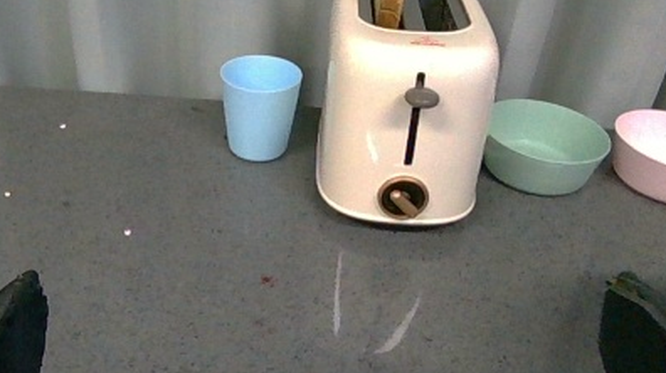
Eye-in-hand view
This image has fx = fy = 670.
sideways move to the toaster @ column 412, row 88 - 101 millimeters to the right
remaining fingertip advance to the toaster @ column 412, row 88 - 361 millimeters
